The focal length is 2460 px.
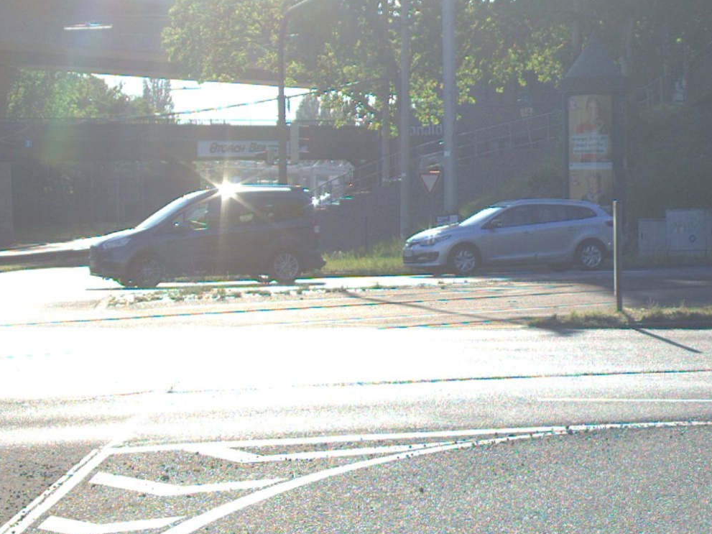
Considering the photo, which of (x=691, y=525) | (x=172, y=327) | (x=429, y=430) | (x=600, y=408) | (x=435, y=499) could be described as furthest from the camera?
(x=172, y=327)

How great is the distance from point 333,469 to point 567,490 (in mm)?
1513

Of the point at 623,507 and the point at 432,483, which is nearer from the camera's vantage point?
the point at 623,507

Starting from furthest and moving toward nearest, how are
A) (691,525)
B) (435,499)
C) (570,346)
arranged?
(570,346), (435,499), (691,525)

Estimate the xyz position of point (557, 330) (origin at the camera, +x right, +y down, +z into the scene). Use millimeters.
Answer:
(2076, 651, 25378)

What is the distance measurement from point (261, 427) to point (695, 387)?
4.24m

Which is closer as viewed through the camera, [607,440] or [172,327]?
[607,440]

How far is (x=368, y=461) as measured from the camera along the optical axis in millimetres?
13824

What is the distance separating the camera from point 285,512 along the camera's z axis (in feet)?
38.4

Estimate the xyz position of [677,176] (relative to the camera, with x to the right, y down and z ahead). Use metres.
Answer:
(9.01, -2.53, 68.86)

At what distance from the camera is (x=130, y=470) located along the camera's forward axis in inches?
530

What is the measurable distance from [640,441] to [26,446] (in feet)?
12.0

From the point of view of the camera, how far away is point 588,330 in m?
25.3

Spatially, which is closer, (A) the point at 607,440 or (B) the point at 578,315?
(A) the point at 607,440

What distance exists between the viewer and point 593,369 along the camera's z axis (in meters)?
20.3

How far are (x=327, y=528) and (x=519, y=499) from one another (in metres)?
1.31

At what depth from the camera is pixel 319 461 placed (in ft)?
45.3

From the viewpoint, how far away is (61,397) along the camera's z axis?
59.1 feet

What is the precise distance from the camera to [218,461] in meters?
13.8

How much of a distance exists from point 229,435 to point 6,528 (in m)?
4.07

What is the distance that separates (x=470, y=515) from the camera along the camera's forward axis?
37.8 ft

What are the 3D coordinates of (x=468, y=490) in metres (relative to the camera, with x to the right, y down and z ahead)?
(0.57, 1.12, 12.48)

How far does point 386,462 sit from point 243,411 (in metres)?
3.07
